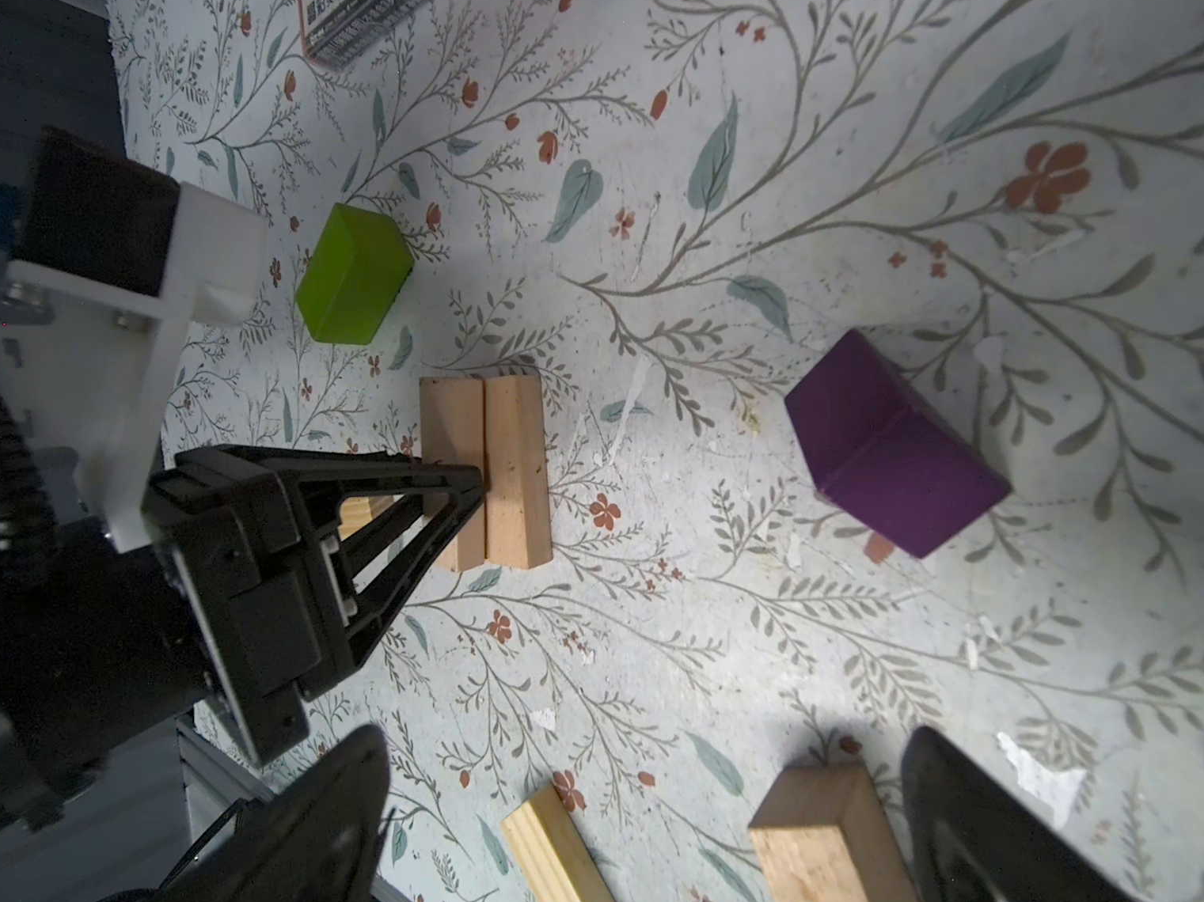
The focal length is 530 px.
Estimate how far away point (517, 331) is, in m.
0.231
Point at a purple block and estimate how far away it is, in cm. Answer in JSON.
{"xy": [887, 460], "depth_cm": 12.8}
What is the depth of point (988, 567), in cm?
14.0
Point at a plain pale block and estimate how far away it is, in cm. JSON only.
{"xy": [518, 536], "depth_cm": 22.0}
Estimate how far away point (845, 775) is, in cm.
16.1
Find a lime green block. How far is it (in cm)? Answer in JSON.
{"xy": [359, 263], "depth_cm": 25.1}
